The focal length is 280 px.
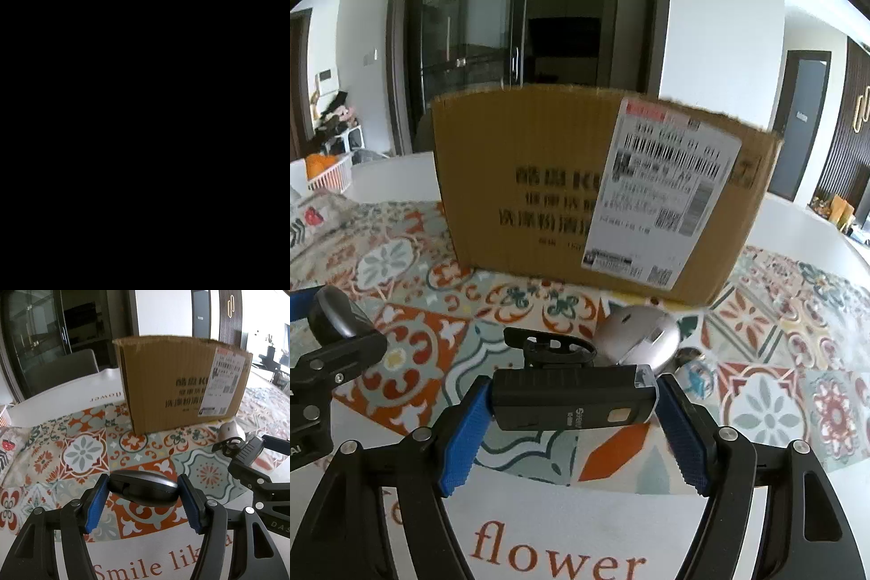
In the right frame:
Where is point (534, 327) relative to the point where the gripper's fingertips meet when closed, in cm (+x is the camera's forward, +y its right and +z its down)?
(7.2, -3.1, -1.7)

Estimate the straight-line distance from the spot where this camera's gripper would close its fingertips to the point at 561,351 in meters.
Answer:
0.018

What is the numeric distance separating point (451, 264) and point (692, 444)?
24.8 cm

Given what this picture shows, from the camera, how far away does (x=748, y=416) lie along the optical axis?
5.97 inches

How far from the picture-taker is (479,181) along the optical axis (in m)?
0.178

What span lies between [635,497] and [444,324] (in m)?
0.178

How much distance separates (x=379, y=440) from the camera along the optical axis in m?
0.120

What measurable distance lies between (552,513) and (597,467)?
0.037 meters

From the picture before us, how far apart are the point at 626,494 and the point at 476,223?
0.214 metres

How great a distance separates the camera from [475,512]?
0.335 feet

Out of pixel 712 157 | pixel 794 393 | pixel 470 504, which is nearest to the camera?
pixel 470 504

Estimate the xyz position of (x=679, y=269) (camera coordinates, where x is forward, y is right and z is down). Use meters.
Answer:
(0.200, 0.076, -0.016)

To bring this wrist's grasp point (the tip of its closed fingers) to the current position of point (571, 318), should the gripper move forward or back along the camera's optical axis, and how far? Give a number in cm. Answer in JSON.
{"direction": "forward", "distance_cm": 8.1}

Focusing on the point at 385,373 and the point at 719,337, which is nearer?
the point at 385,373

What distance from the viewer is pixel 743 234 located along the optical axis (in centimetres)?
17.0

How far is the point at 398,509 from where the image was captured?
92 millimetres

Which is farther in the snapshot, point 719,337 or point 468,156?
point 719,337

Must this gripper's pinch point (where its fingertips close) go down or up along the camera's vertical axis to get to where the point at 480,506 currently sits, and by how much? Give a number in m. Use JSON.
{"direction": "down", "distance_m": 0.070}

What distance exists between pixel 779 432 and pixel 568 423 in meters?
0.160

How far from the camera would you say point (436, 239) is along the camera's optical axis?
10.86 inches

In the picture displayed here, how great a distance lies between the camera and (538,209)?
0.187 m

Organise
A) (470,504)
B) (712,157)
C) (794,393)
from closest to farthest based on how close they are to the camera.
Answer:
(470,504), (712,157), (794,393)

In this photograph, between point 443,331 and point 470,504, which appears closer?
point 470,504

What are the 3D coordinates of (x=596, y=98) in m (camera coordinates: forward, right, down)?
(0.130, 0.010, -0.110)

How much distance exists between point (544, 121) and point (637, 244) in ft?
0.349

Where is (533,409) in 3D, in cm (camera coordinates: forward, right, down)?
(10.4, -1.9, 4.9)

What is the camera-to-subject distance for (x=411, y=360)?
0.167 metres
